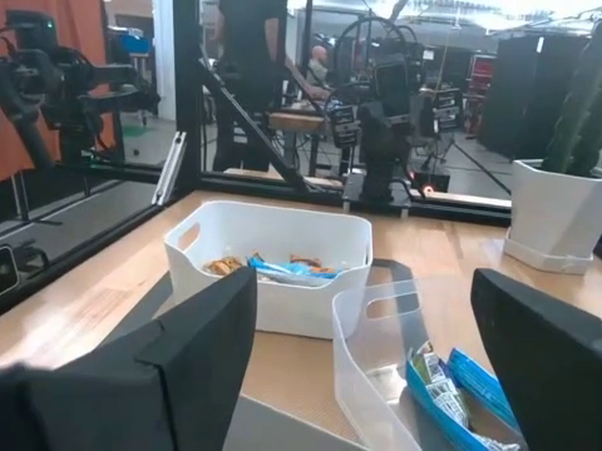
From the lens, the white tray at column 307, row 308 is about 15.0 inches away.
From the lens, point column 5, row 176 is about 96.0 inches away.
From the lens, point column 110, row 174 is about 33.1 inches away.
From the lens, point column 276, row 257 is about 20.1 inches away.
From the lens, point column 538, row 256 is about 22.0 inches away.
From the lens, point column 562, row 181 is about 20.3 inches away.
